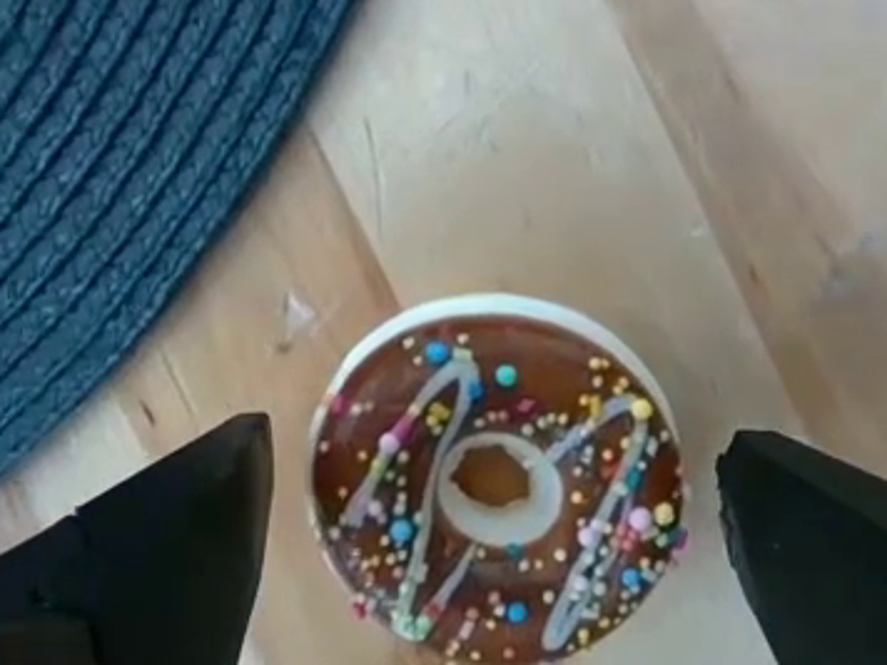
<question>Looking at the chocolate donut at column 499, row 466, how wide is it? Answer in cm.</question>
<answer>4.5</answer>
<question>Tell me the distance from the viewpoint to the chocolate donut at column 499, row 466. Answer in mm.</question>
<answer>105</answer>
